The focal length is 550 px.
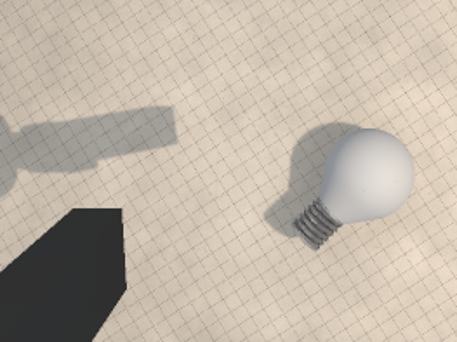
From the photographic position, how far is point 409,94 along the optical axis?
0.372m

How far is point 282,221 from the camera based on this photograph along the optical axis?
1.322ft

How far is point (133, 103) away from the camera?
42.3 cm

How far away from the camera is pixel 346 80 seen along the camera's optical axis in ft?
1.255

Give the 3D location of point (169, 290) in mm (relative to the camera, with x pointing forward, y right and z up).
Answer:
(428, -39, -83)

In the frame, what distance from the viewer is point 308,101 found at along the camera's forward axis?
391mm

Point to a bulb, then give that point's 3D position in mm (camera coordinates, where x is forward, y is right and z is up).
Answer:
(358, 185), at (330, 79, -9)

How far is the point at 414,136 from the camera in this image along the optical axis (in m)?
0.374

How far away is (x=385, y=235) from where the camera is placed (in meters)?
0.386

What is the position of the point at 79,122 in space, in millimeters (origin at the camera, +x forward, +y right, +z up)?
(434, -107, 38)

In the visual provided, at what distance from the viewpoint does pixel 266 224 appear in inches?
15.99
